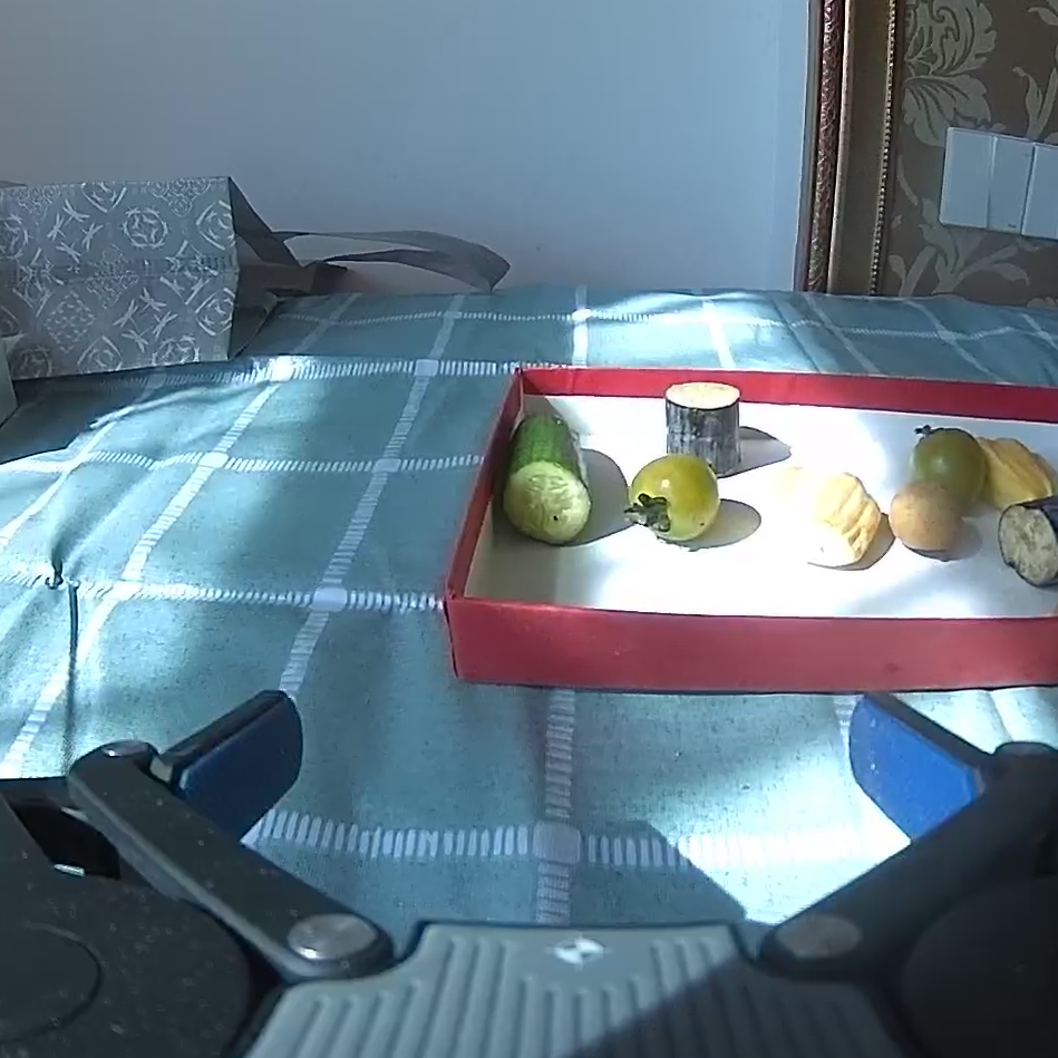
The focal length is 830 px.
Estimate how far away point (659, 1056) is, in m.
0.046
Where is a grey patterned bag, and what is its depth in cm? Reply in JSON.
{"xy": [80, 280], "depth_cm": 46.5}
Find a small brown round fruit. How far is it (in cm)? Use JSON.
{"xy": [933, 516], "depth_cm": 30.9}
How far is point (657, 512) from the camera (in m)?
0.312
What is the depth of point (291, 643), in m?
0.275
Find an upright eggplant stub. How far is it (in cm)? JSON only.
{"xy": [701, 425], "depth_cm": 35.8}
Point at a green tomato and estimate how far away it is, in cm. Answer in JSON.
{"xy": [677, 497], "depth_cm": 31.0}
